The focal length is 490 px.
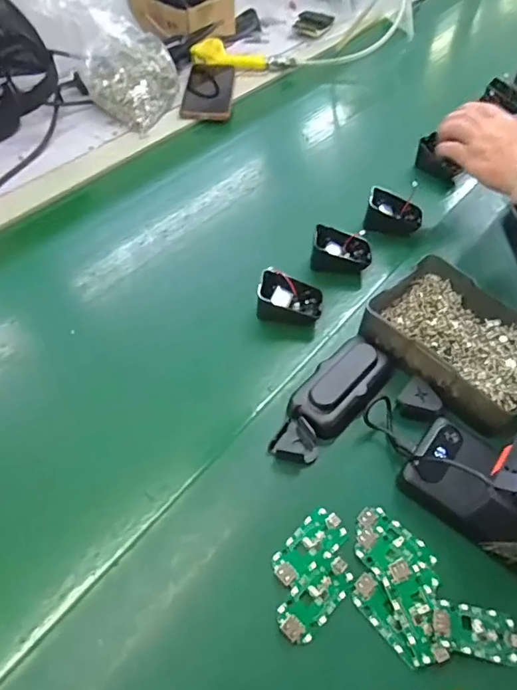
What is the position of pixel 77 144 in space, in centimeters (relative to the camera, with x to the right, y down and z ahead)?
(-26.0, -28.8, 70.7)

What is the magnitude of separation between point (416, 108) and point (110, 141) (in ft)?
3.226

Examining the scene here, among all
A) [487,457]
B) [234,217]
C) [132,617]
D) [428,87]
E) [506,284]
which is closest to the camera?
[132,617]

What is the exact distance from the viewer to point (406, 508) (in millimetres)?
395

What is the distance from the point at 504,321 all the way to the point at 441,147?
0.214 meters

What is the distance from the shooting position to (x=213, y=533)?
37.4cm

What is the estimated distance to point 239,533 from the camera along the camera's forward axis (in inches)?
14.71

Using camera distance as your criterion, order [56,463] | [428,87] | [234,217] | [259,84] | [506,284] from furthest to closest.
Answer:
[428,87] → [56,463] → [259,84] → [234,217] → [506,284]

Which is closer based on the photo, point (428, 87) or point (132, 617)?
point (132, 617)

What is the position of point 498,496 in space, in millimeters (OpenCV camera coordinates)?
(163, 103, 333)

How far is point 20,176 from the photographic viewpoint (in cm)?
65.6

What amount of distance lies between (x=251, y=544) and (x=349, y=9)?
1.074m

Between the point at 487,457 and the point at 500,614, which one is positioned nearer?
the point at 500,614

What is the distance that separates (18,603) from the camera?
837 mm

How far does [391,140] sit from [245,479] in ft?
3.678

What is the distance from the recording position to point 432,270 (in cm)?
52.4

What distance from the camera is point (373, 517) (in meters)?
0.386

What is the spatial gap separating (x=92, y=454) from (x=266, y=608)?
71.6 cm

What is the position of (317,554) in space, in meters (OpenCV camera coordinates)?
(0.044, 0.156, 0.367)

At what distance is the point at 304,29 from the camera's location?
949 mm

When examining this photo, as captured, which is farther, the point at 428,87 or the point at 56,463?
the point at 428,87

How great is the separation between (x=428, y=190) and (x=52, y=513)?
0.851 meters

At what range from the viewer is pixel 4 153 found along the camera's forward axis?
0.695 metres
